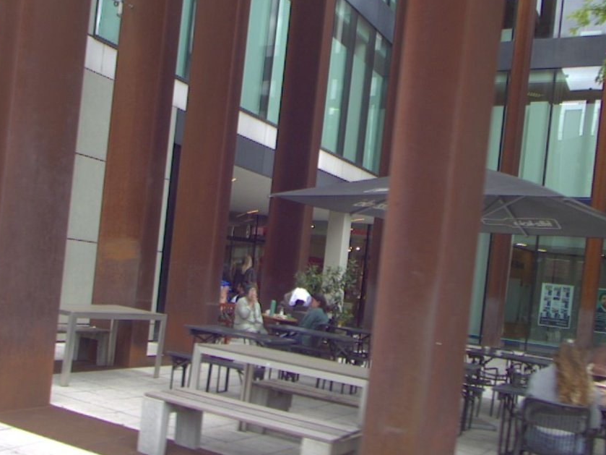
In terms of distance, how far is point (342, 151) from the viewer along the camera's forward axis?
18.8 meters

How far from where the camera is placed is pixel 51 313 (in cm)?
609

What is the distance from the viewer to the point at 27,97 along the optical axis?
576 centimetres

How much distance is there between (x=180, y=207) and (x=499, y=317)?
40.7 feet

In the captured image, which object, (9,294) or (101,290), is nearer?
(9,294)

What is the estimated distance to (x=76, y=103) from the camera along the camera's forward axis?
6244 mm

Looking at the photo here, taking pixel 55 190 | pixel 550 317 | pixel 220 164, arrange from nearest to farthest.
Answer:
pixel 55 190
pixel 220 164
pixel 550 317

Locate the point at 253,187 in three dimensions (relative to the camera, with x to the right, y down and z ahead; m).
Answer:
(-1.26, -0.93, 17.76)

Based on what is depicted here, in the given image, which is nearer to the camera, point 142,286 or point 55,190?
point 55,190

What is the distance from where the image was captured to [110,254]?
916cm

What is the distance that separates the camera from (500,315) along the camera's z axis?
20.3 m

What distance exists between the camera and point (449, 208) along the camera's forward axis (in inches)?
157

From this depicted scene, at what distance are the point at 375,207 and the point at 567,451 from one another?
525 cm

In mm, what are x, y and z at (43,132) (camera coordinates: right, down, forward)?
(-2178, -770, 5906)

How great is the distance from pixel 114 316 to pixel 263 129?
824 cm

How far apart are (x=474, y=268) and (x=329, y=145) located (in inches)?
563

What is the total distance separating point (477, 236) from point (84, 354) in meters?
6.16

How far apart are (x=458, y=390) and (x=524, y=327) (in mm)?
21867

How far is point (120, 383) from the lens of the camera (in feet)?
25.8

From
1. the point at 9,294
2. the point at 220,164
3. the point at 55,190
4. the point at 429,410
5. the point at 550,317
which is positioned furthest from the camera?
the point at 550,317

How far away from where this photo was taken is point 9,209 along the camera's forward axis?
564 cm

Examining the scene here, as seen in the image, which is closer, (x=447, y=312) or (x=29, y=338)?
(x=447, y=312)

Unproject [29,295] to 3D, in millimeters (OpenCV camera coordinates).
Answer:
(-2302, 543, 5809)
